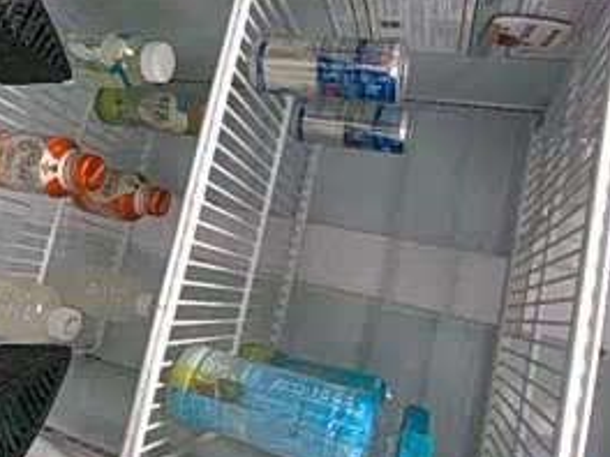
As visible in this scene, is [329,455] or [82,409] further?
[82,409]

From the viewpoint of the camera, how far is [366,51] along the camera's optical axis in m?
0.414

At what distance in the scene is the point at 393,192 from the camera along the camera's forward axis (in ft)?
2.338

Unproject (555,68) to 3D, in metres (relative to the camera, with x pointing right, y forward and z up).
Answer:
(0.261, 0.549, 0.169)

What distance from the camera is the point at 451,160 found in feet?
2.303

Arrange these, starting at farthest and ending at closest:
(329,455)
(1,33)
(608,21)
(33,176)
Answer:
1. (33,176)
2. (608,21)
3. (329,455)
4. (1,33)

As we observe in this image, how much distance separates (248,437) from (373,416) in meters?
0.096

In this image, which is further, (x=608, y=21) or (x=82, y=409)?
(x=82, y=409)

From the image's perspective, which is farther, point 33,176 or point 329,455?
point 33,176

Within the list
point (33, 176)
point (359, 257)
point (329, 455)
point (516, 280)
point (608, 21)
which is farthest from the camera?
point (359, 257)

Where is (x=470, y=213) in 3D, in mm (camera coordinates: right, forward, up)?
(214, 687, 20)

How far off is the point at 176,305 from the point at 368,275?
0.355 metres

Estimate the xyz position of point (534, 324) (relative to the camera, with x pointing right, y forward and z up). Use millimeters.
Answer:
(200, 468, -84)

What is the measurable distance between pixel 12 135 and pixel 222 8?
0.265 m

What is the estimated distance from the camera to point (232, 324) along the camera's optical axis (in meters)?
0.554

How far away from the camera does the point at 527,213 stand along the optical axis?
638mm

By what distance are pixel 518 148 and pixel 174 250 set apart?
1.631 ft

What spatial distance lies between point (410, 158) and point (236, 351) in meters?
0.364

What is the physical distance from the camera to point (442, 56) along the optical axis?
0.572 m

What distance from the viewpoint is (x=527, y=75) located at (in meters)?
0.574

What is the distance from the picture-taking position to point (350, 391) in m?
0.392

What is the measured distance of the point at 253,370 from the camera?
403 millimetres

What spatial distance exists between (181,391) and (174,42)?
45.7 cm
